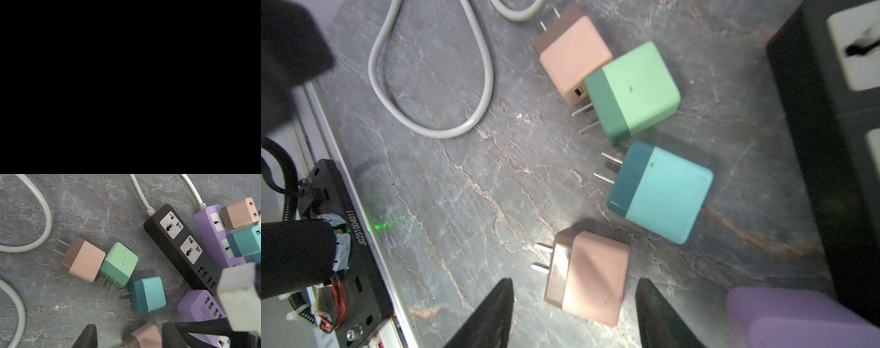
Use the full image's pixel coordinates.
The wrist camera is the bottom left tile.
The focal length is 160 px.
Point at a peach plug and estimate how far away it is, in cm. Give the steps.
Pixel: (239, 213)
Opposite edges: (235, 201), (243, 225)
Apparent size = sqrt((243 - 235)^2 + (225 - 201)^2) = 25 px
Real size ≈ 4.1 cm
Depth = focal length * real size / apparent size = 160 * 4.1 / 25 = 26.2 cm
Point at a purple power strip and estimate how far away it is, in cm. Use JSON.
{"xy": [209, 218], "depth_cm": 29.6}
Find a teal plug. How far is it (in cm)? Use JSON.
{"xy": [248, 240], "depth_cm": 26.7}
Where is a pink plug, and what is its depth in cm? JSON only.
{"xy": [144, 346], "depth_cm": 19.9}
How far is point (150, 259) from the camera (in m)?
0.264
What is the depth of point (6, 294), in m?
0.184
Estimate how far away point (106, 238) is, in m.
0.246
